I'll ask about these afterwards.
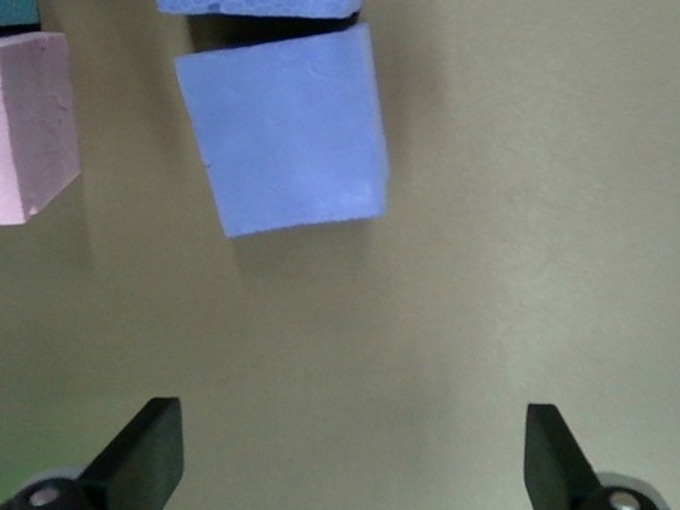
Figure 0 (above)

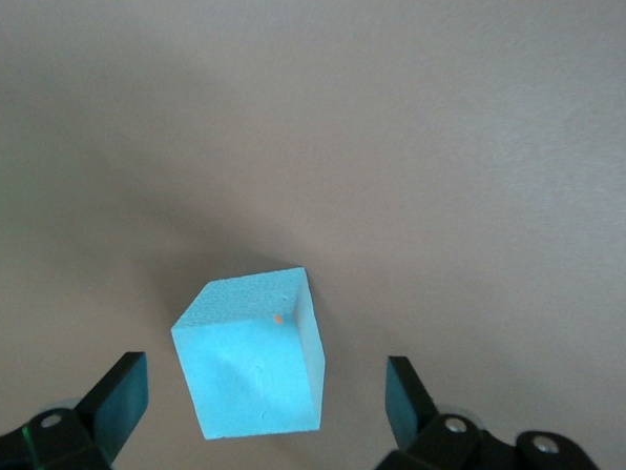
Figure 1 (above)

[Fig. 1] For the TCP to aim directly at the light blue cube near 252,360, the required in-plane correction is 0.008 meters left and 0.000 meters up.
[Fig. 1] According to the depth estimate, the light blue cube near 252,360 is 0.179 meters from the camera.
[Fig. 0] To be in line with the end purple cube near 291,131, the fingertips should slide 0.022 meters left.
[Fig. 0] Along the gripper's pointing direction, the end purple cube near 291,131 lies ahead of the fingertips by 0.031 meters.
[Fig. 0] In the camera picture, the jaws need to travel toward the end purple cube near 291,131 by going up.
